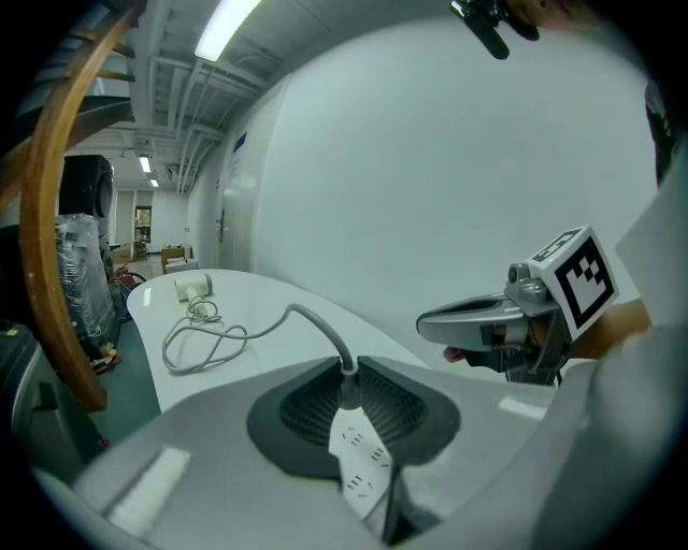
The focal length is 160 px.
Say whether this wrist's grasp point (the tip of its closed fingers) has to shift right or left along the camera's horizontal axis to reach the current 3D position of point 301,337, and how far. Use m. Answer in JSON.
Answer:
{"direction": "left", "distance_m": 0.115}

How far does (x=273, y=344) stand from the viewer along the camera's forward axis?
32.0cm

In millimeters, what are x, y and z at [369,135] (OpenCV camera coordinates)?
(72, -458, 428)

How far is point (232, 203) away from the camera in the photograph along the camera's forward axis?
43.71 inches

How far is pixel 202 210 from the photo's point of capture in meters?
1.933

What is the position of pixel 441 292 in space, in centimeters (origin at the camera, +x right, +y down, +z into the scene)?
(24.0, 4.1, 37.9)

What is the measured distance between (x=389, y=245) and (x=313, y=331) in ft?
1.019

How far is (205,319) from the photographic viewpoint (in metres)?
0.318

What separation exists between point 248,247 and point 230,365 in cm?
85.2

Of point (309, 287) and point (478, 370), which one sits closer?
point (478, 370)

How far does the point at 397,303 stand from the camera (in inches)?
17.67

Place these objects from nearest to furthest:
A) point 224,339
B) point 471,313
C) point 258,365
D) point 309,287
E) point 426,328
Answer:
point 471,313 → point 426,328 → point 258,365 → point 224,339 → point 309,287

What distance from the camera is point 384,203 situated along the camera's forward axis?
438mm

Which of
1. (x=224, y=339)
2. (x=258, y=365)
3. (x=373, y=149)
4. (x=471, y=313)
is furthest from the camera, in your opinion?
(x=373, y=149)

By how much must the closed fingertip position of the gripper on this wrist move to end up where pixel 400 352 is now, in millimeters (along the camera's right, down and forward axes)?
(122, 132, 253)

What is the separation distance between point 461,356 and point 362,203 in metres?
0.460

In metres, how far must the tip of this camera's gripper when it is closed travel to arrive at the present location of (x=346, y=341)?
0.290

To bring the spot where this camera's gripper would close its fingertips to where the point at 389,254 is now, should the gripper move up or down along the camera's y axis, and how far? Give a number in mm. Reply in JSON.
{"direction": "up", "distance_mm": 117}

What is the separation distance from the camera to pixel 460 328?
120 millimetres

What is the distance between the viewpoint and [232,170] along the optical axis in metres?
1.118

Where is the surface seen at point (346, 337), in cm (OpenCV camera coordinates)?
(-0.1, 15.4, 39.3)

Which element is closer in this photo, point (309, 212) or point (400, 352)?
point (400, 352)

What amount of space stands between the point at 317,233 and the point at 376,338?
0.420m

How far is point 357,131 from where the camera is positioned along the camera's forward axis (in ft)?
1.469

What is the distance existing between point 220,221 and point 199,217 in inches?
61.26

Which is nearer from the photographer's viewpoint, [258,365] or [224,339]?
[258,365]

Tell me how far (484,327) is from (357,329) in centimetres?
36.4
